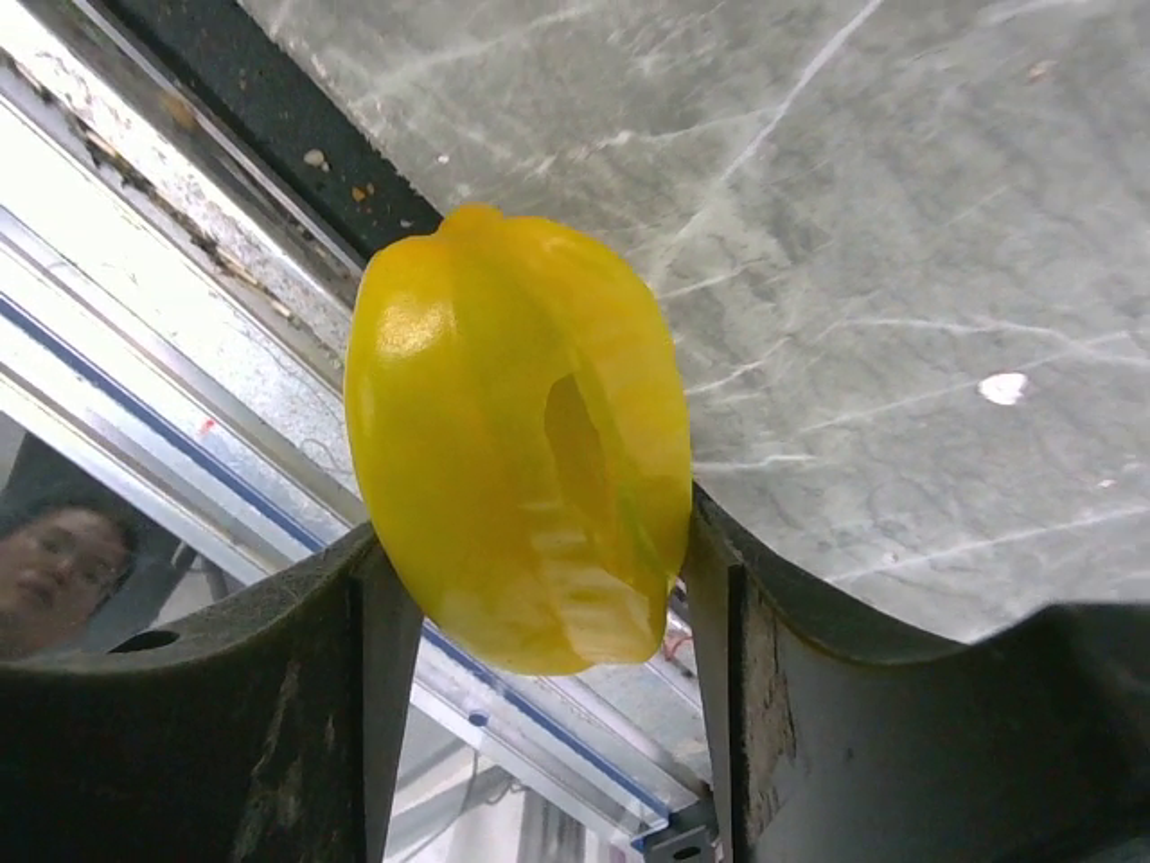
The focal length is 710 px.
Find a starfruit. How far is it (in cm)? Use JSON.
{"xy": [516, 405], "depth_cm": 10.6}
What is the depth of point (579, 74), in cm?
13.6
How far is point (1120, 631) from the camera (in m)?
0.033
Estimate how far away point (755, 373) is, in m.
0.167
